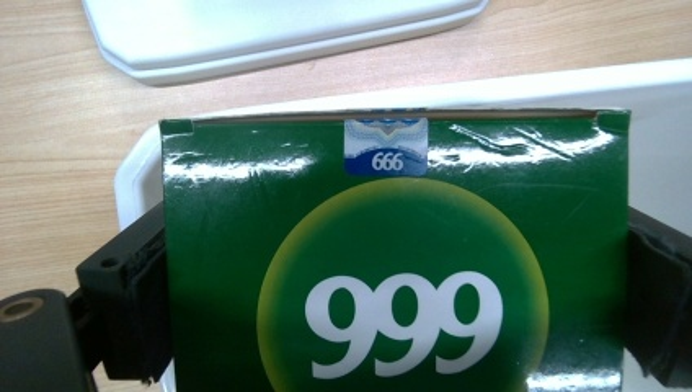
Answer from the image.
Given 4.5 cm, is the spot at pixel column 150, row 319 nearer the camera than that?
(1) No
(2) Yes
1
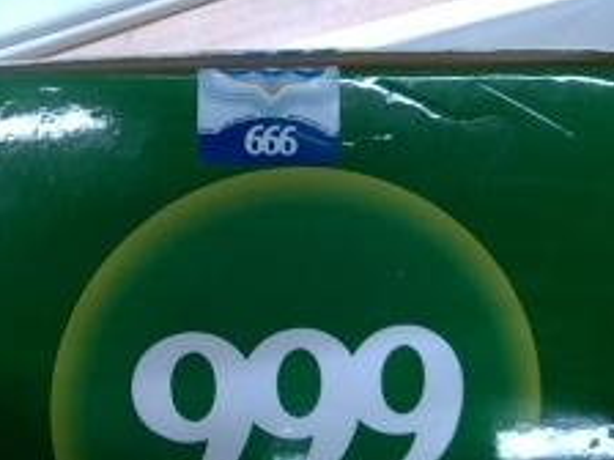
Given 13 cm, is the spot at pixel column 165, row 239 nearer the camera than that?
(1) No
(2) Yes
2
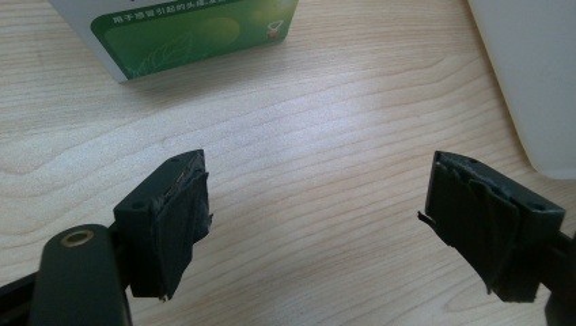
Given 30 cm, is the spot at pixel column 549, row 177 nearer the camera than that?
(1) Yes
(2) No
1
